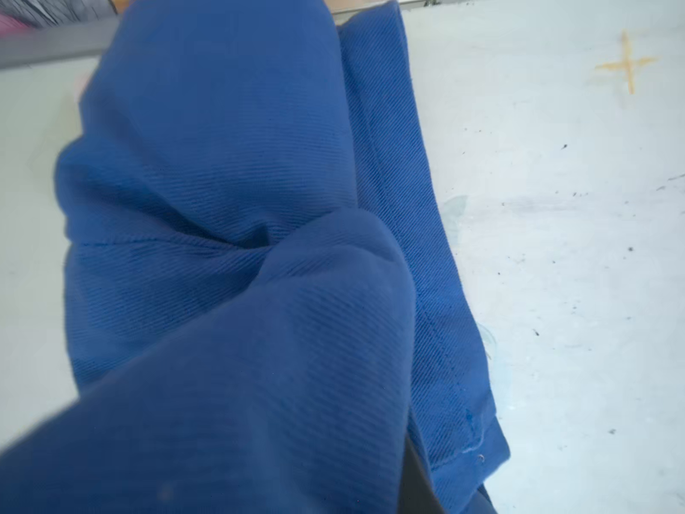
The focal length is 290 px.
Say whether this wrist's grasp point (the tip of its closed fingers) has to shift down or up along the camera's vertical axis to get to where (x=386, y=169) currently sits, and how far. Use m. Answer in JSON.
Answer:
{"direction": "up", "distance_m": 0.087}

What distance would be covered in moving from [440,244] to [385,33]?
0.310ft

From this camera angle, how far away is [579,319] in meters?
0.168

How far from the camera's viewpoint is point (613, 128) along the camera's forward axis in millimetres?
167

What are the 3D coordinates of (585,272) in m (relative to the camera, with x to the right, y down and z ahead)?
(0.145, 0.008, 0.168)

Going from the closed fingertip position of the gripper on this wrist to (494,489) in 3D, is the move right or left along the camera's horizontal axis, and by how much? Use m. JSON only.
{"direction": "right", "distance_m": 0.088}

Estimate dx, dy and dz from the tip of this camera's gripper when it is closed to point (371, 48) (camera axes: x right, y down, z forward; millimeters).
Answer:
(11, -137, 33)

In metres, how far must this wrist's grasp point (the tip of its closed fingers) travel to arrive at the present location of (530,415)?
0.139

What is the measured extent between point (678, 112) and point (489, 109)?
109mm

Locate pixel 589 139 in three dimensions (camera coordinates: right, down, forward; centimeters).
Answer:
(15.0, -6.7, 16.8)

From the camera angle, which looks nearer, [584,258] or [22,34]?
[584,258]

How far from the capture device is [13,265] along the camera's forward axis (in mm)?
206

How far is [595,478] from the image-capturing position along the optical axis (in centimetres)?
16.7

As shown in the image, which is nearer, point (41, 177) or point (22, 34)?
point (41, 177)

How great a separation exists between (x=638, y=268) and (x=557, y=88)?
0.112 metres

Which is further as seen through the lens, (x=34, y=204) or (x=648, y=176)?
(x=34, y=204)

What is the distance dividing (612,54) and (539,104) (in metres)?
0.051

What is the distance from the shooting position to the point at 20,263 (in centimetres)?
20.6

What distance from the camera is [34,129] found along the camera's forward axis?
0.206 m

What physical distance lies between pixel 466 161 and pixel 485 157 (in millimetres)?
12

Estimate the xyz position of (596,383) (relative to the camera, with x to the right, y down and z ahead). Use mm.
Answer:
(149, 69, 167)

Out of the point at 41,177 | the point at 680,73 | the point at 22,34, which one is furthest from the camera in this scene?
the point at 22,34

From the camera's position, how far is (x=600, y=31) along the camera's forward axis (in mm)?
168

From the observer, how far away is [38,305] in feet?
0.669

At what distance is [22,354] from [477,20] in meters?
0.365

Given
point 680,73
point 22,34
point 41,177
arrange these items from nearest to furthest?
point 680,73 → point 41,177 → point 22,34

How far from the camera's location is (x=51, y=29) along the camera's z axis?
22.8 centimetres
